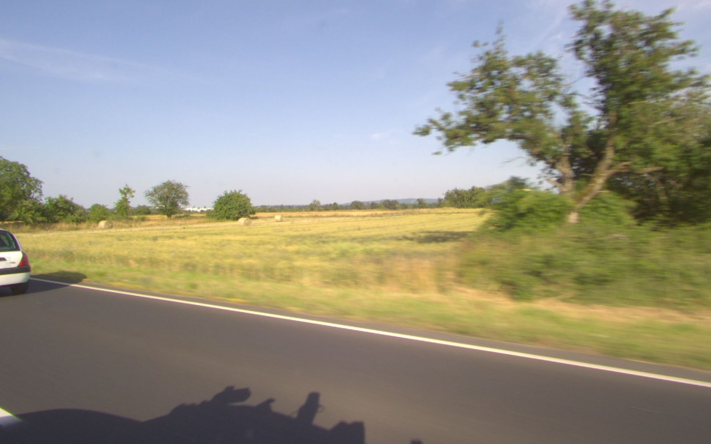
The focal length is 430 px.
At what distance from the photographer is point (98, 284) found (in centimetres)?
1009

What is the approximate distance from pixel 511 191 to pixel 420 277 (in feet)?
27.4

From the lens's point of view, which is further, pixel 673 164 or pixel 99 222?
pixel 99 222

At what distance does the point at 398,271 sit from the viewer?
10.7 m

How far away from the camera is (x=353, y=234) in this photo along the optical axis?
30568 millimetres

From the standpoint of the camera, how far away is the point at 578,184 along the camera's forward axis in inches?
666

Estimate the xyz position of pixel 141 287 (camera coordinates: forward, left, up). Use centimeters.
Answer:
(945, 468, -138)

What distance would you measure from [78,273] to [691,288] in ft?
46.4

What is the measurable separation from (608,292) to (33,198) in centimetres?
7156

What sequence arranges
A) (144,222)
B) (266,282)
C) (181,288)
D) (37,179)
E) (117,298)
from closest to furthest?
(117,298)
(181,288)
(266,282)
(37,179)
(144,222)

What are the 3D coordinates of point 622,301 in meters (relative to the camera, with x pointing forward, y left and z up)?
(8.22, -5.17, -1.48)

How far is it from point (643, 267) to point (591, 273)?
3.38 ft

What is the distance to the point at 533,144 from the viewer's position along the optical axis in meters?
13.8

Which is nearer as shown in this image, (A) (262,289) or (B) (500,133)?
(A) (262,289)

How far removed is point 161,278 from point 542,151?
38.4 feet

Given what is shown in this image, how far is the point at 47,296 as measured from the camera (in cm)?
847

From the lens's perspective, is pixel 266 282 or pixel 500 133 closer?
pixel 266 282

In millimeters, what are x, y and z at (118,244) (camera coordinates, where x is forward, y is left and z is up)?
(21939, 12064, -1080)

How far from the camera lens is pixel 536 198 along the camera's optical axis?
14.0 meters

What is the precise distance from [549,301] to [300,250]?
39.9ft

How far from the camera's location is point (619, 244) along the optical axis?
11167 millimetres

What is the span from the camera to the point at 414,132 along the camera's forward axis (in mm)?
16494

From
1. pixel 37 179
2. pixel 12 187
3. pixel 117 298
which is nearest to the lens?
pixel 117 298
